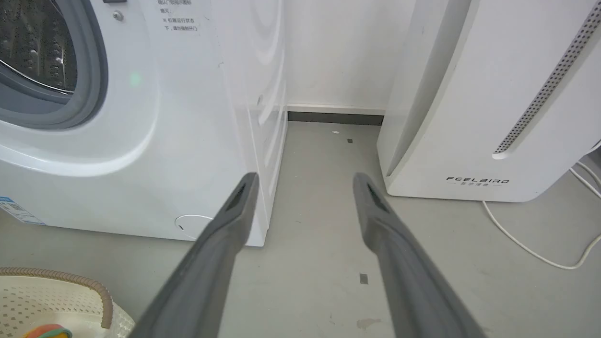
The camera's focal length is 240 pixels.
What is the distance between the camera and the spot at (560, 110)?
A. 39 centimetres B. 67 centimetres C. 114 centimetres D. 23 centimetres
A.

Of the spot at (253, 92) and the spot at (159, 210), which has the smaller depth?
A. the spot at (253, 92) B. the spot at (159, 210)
A.

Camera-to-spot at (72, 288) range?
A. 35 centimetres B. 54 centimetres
A.

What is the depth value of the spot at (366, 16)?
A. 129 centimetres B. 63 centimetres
B.

